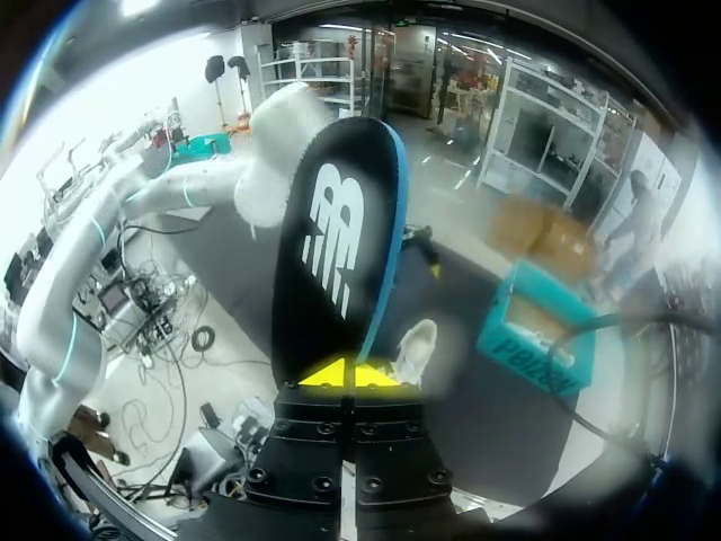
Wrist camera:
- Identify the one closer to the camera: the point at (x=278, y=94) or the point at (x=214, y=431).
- The point at (x=278, y=94) is nearer.
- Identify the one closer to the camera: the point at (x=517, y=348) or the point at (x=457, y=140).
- The point at (x=517, y=348) is nearer.
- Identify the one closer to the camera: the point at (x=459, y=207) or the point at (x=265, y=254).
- The point at (x=265, y=254) is nearer.
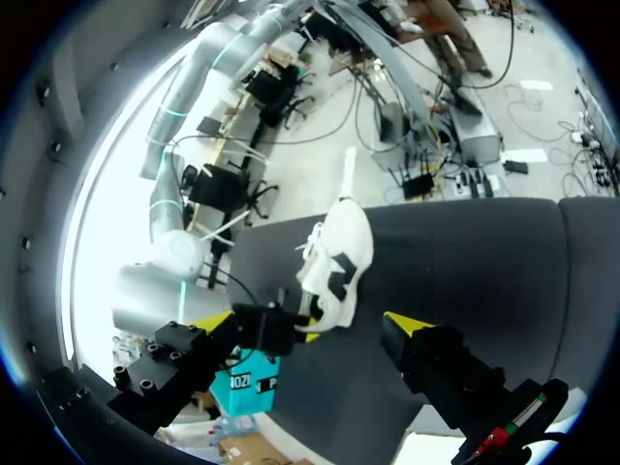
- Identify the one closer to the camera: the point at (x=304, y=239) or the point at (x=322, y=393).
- The point at (x=322, y=393) is nearer.
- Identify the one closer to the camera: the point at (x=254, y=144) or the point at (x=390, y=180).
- The point at (x=390, y=180) is nearer.
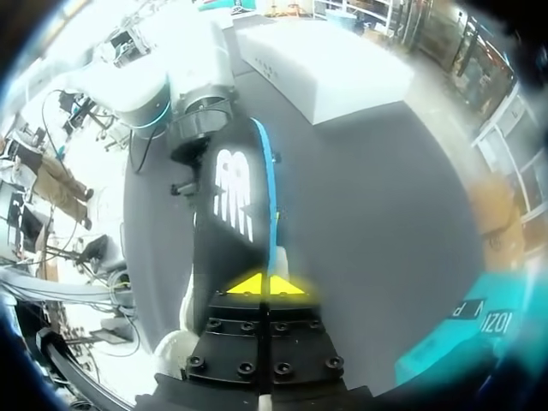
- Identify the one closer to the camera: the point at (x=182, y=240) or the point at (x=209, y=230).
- The point at (x=209, y=230) is nearer.
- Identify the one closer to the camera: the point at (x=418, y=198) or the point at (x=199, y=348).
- The point at (x=199, y=348) is nearer.
